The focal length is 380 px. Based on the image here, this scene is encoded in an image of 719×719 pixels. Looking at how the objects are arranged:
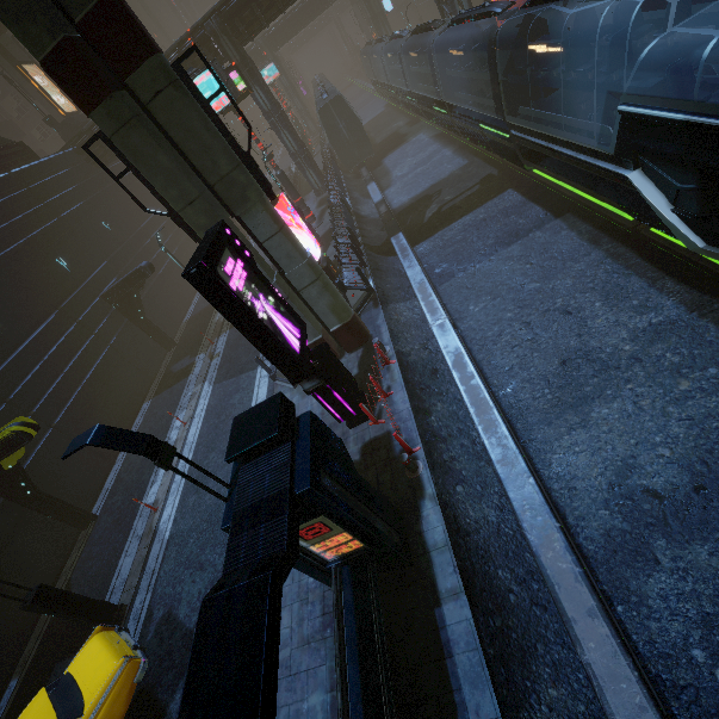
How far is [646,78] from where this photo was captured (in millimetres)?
8275

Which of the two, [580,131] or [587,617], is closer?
[587,617]

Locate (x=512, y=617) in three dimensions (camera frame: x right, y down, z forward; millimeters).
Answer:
(2685, 4532, 6663)

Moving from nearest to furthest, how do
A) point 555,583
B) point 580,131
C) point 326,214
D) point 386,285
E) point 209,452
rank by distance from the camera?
point 555,583, point 580,131, point 209,452, point 386,285, point 326,214

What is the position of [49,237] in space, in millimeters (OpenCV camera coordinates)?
(-16993, -6652, 21011)

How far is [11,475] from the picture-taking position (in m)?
13.3

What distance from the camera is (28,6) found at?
748 cm

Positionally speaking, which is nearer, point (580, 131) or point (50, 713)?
point (50, 713)

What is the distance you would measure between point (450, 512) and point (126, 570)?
10.9m

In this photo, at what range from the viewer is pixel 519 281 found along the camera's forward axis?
42.4 ft

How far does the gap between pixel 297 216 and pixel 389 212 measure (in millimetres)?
5098

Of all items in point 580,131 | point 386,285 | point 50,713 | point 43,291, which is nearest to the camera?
point 50,713

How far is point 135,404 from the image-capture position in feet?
68.5

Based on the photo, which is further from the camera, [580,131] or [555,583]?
[580,131]

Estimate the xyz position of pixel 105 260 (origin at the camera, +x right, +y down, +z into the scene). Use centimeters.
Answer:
(-1623, -631, 2448)

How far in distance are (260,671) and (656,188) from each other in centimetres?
1122

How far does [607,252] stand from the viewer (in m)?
11.7

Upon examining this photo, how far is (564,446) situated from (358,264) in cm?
1167

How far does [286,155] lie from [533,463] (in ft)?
197

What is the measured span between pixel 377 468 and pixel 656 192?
890cm

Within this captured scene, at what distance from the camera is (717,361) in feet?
26.2

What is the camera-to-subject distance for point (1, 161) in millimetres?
21382

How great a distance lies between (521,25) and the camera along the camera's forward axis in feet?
41.0
